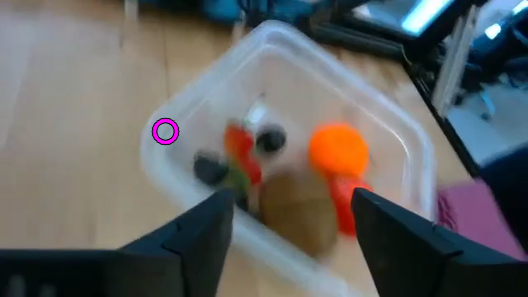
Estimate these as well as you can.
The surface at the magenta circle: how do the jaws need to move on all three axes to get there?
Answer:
To get to the surface at the magenta circle: 60 mm left, 20 mm up and 29 mm forward.
